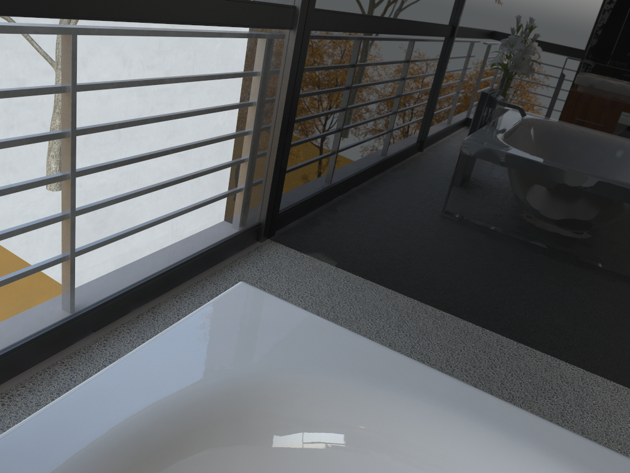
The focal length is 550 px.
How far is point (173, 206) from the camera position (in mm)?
3572

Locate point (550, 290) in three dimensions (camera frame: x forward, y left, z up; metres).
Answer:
(2.15, -0.93, -0.23)

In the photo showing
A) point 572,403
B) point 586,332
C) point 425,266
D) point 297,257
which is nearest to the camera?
point 572,403

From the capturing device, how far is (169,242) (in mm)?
3549

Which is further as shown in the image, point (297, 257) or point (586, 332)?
point (297, 257)

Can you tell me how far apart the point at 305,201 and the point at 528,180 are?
3.22 ft

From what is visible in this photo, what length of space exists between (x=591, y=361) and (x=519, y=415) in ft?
4.29

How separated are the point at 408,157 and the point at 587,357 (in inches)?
41.9

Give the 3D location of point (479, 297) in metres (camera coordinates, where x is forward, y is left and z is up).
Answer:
(2.29, -0.69, -0.28)

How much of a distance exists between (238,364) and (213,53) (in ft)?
9.70

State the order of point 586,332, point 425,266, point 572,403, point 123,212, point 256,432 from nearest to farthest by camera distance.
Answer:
point 256,432 → point 572,403 → point 586,332 → point 425,266 → point 123,212

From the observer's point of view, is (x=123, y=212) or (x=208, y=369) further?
(x=123, y=212)

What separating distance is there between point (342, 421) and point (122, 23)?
2.70 meters

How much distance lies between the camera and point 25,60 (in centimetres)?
265

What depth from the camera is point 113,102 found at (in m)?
3.06

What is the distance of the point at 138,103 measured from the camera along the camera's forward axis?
3.19m

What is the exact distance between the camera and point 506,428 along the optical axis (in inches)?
40.0

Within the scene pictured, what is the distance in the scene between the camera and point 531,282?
2.18 metres

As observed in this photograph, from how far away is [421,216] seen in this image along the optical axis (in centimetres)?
231

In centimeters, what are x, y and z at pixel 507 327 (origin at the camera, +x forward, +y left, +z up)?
(227, -80, -40)

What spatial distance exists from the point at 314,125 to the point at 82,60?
135cm

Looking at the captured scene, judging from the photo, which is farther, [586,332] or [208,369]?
[586,332]

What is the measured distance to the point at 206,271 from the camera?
2.31 meters
